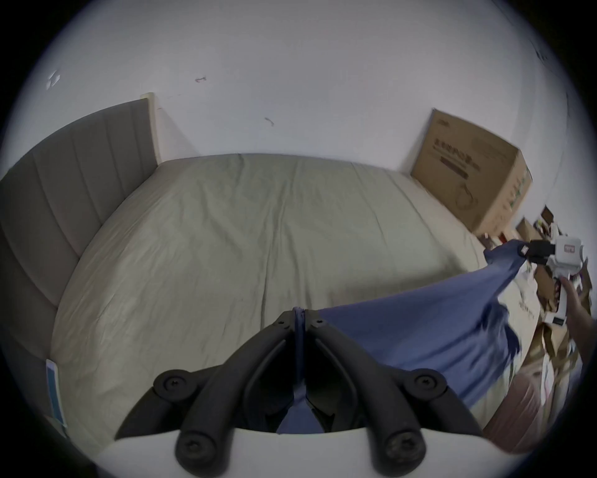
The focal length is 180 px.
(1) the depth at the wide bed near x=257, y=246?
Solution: Approximately 35.5 cm.
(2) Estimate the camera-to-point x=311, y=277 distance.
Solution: About 31.7 cm.
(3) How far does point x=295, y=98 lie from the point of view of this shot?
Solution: 63.3 cm from the camera.
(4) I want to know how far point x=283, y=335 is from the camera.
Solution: The depth is 8.1 cm.
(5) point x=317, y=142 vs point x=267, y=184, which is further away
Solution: Point x=317, y=142, by depth.
